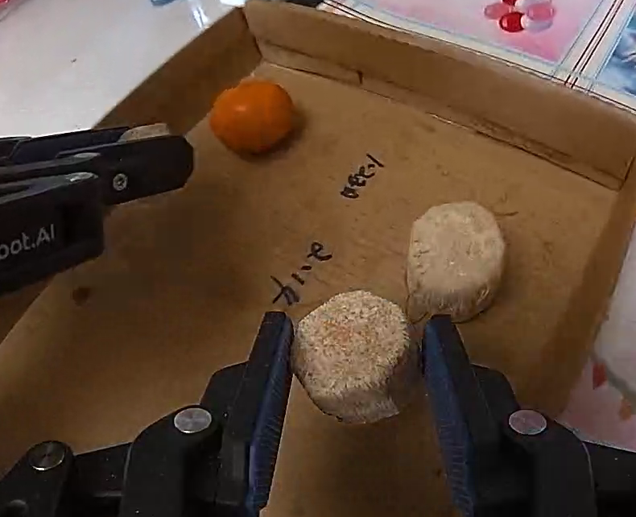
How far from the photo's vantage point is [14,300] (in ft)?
0.662

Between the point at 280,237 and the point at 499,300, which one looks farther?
the point at 280,237

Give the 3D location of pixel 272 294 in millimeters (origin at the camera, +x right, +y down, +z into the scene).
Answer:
(-17, 13, 180)

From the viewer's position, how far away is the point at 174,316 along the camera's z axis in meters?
0.185

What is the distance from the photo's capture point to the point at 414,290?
0.146 metres

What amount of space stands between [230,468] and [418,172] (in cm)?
14.6

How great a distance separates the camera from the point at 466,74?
175 mm

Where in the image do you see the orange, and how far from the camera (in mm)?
[253, 117], 195 mm

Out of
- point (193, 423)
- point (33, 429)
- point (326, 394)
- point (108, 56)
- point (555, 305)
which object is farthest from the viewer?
point (108, 56)

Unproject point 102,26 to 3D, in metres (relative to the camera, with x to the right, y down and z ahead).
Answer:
(-1.034, -1.049, 1.975)

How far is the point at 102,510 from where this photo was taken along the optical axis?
67 mm

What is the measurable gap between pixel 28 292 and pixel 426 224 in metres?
0.182

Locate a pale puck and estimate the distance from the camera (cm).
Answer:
(456, 259), 13.8 cm

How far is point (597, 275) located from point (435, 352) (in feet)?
0.231

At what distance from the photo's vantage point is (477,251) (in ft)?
0.450

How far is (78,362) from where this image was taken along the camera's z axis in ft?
0.608

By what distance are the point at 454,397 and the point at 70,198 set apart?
84 mm

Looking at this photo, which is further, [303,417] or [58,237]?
[303,417]

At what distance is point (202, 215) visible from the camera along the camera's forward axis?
0.207m
